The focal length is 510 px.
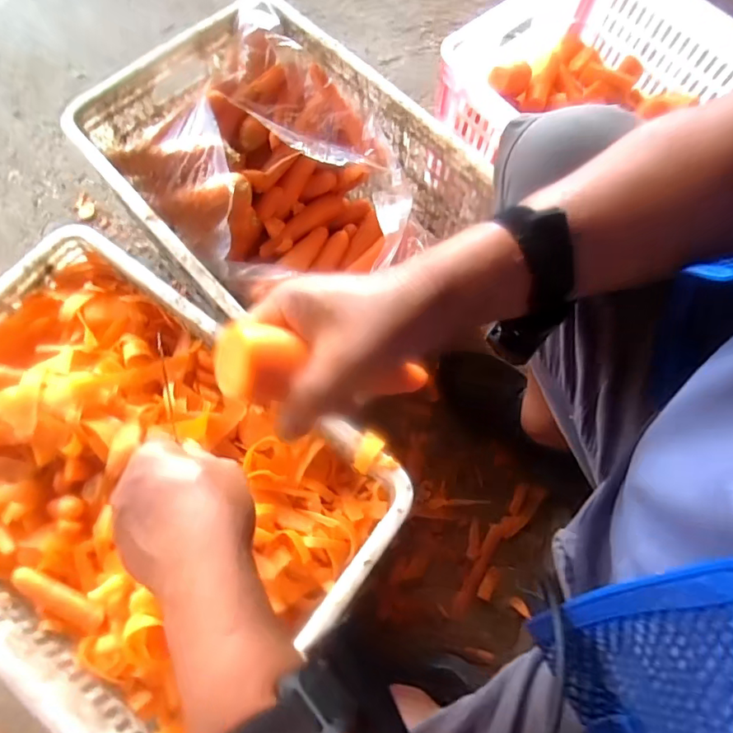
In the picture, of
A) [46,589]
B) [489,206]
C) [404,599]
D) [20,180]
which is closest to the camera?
[46,589]

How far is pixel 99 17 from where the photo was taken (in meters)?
1.07

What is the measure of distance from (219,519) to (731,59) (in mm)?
882

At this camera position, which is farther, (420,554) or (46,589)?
(420,554)

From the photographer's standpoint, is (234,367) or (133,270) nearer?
(234,367)

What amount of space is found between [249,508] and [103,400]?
0.31 m

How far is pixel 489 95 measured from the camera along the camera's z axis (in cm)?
63.8

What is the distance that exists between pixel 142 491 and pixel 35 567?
1.019 ft

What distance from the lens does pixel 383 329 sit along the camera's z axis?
269mm

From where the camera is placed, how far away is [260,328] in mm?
278

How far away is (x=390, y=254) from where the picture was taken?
68.0cm

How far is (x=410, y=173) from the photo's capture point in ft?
2.36

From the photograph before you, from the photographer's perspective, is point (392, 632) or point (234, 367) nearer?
point (234, 367)

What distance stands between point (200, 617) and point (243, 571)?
3.0cm

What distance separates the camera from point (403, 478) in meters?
0.50

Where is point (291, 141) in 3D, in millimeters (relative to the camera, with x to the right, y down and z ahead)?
(-105, -313, 683)

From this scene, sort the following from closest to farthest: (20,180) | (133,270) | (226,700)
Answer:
(226,700)
(133,270)
(20,180)

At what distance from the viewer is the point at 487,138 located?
2.298ft

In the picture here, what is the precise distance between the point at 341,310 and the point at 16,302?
19.21 inches

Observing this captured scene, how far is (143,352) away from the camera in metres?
0.56

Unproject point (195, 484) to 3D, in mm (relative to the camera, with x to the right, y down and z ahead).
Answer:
(-104, 71, 307)

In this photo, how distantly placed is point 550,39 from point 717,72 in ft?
0.82

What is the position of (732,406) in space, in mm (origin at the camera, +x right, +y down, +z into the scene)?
(163, 17, 232)
